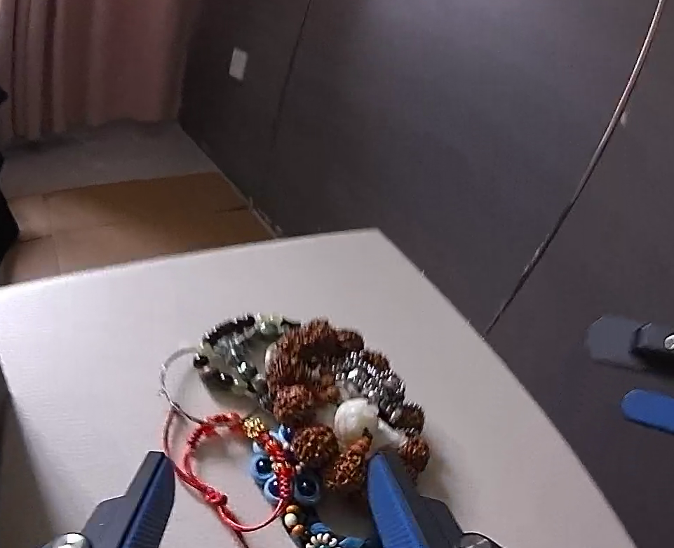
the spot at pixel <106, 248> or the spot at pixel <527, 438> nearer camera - the spot at pixel <527, 438>
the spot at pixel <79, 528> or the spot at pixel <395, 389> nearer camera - the spot at pixel <79, 528>
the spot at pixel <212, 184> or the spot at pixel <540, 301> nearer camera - the spot at pixel <540, 301>
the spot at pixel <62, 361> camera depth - 17.9cm
